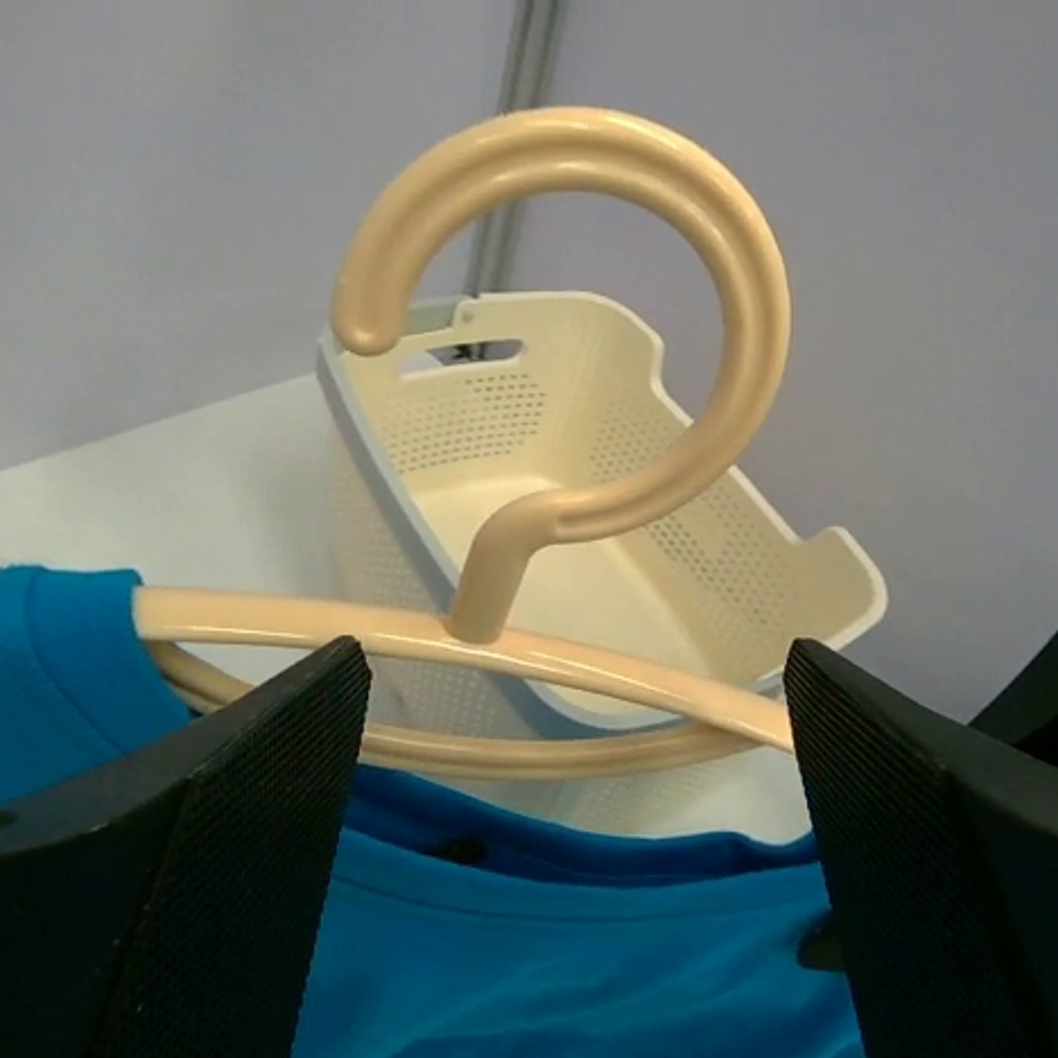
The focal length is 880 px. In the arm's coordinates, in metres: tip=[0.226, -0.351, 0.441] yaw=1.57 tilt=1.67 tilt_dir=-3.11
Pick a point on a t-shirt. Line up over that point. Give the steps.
T-shirt: at (498, 943)
Going straight down, the gripper lands at: (531, 778)
Offset right in the image ≈ 0.003 m
Offset up in the image ≈ -0.014 m
Image right, in the arm's axes = (cos(yaw), sin(yaw)) = (cos(1.57), sin(1.57)) = (0.001, 1.000)
Image up, in the arm's axes = (-sin(yaw), cos(yaw)) = (-1.000, 0.001)
Move = offset right × image right + offset up × image up = 0.003 × (0.001, 1.000) + (-0.014) × (-1.000, 0.001) = (0.014, 0.003) m
New position = tip + move = (0.226, -0.351) + (0.014, 0.003) = (0.240, -0.348) m
Length of the move = √(0.014² + 0.003²) = 0.014 m
Lined up before moving (within 0.02 m)? 0.014 < 0.02, so yes
